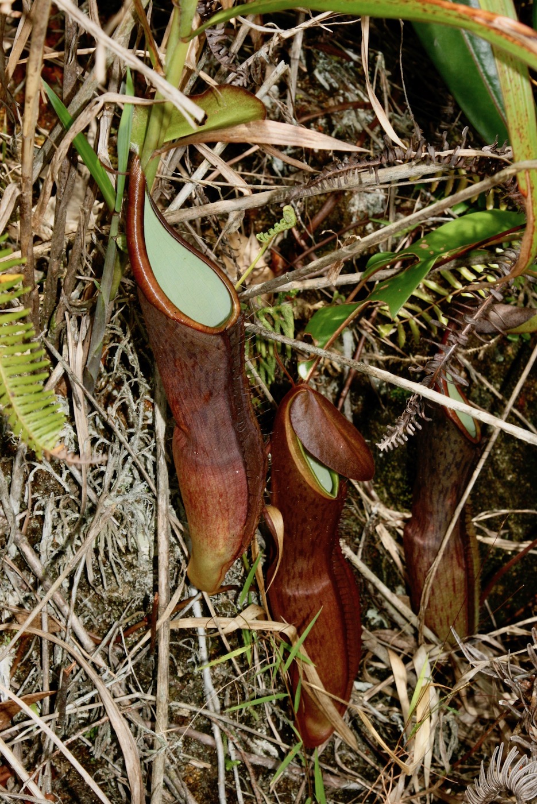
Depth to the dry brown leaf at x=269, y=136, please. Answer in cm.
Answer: 31.7 cm.
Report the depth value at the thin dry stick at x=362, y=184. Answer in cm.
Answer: 34.4 cm.
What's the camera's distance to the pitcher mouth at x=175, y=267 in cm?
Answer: 31.6 cm.
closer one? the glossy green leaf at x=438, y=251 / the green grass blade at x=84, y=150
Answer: The green grass blade.
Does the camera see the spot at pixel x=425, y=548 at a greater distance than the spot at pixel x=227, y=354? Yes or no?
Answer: Yes.
